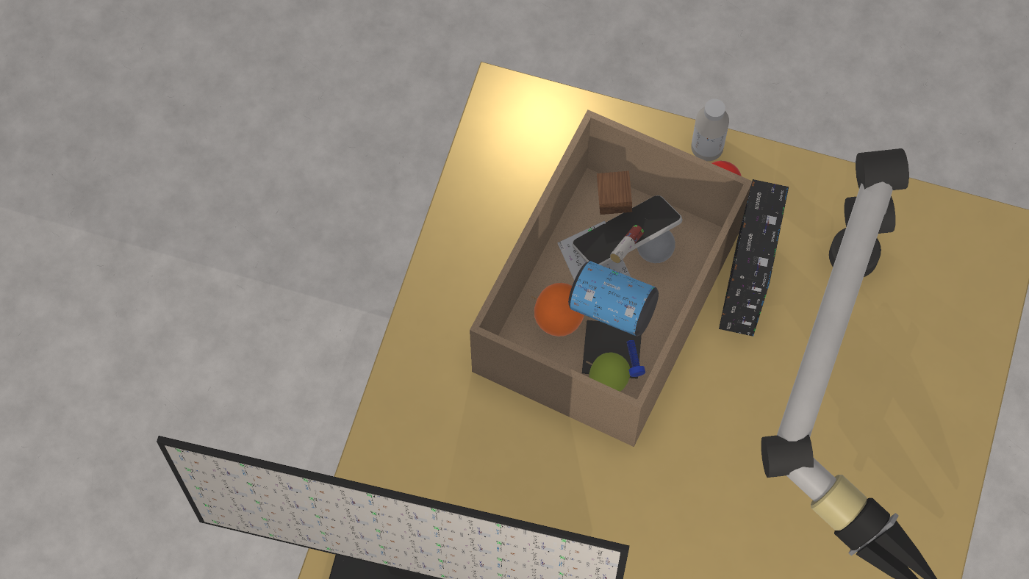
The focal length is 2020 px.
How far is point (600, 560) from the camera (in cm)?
244.0
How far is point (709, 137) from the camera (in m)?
2.992
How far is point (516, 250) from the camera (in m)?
2.827
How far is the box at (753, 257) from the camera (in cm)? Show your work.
True size ≈ 5.5 cm
Endpoints: (734, 253), (773, 262)
Apparent size = √((773 - 734)² + (262 - 253)²) = 40 px
Depth = focal length · true size / apparent size = 2020 · 5.5 / 40 = 277.8 cm
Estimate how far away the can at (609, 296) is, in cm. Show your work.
True size ≈ 11.9 cm
Endpoints: (573, 282), (652, 314)
Apparent size = √((652 - 573)² + (314 - 282)²) = 85 px
Depth = focal length · true size / apparent size = 2020 · 11.9 / 85 = 282.8 cm
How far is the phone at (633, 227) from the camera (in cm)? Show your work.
True size ≈ 15.2 cm
Endpoints: (581, 256), (672, 207)
Apparent size = √((672 - 581)² + (256 - 207)²) = 103 px
Depth = focal length · true size / apparent size = 2020 · 15.2 / 103 = 298.1 cm
